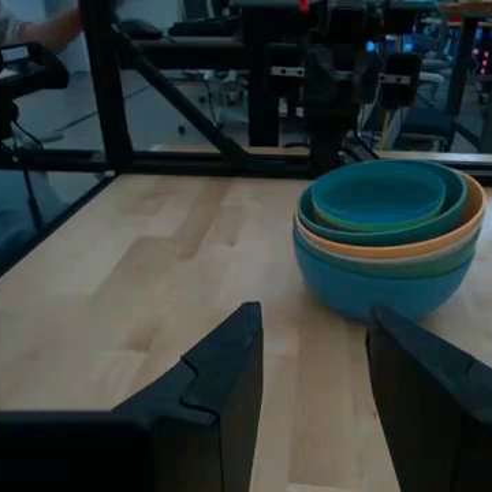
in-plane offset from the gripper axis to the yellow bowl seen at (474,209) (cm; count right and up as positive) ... 16, -4
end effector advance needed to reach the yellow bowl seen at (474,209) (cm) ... 26
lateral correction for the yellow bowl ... right
